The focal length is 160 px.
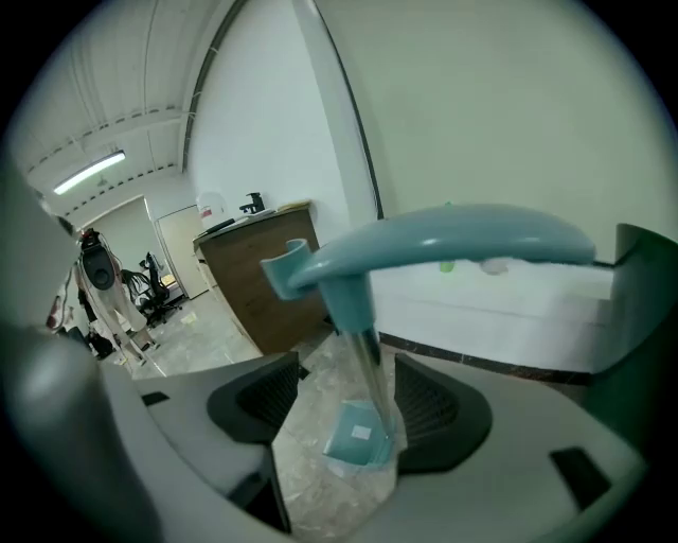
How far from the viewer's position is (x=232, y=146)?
36.27 inches

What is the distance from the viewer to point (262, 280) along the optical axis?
23.18 inches

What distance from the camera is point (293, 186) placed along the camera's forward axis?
720 mm

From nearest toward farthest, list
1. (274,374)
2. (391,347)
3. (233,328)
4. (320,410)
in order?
(274,374)
(320,410)
(391,347)
(233,328)

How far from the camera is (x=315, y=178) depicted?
2.047 ft

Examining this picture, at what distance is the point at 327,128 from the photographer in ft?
1.555

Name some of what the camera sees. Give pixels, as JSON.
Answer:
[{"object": "curved handle", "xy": [446, 239]}, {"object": "pan", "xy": [360, 435]}]

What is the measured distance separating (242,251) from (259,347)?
15.55 inches

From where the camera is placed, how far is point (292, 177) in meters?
0.697

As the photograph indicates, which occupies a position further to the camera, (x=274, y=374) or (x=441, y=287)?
(x=441, y=287)

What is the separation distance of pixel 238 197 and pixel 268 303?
1.123m

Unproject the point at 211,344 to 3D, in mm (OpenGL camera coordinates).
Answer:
(-1225, -693, -1192)

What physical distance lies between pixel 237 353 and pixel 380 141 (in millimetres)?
1606

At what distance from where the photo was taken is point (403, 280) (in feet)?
2.112

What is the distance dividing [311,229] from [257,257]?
30.5cm

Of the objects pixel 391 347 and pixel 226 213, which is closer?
pixel 391 347

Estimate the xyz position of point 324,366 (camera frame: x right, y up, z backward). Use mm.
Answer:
(-84, -526, -802)

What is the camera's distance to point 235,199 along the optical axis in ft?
4.076
